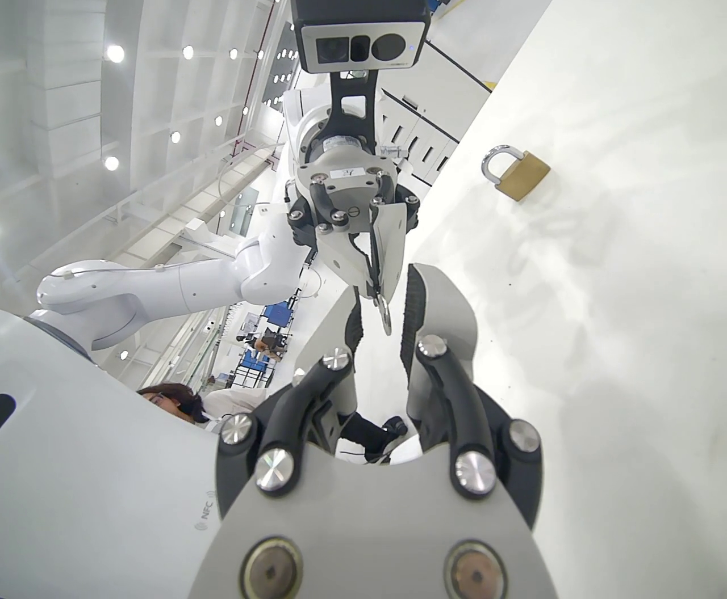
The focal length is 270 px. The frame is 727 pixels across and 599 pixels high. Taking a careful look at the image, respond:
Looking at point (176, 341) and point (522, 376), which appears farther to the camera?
point (176, 341)

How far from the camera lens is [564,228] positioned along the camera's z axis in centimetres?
22.1

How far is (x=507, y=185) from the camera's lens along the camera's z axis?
0.918ft

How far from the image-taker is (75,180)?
3083mm

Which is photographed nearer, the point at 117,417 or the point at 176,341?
the point at 117,417

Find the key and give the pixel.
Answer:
(384, 311)

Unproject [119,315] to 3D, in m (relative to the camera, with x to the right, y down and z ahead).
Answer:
(-0.377, 0.048, 0.402)

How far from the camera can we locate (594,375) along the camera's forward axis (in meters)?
0.157

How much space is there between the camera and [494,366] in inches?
9.19

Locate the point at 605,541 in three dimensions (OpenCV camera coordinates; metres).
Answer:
(0.123, 0.130, 0.116)

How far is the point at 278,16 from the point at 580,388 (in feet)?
23.401

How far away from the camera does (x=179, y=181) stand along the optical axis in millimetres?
4979

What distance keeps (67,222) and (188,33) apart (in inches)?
122.65

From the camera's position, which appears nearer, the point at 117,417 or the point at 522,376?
the point at 522,376

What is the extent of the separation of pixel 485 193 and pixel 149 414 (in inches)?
20.53

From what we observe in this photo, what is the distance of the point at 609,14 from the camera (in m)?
0.249

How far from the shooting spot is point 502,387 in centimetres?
21.6

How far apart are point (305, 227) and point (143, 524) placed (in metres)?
0.347
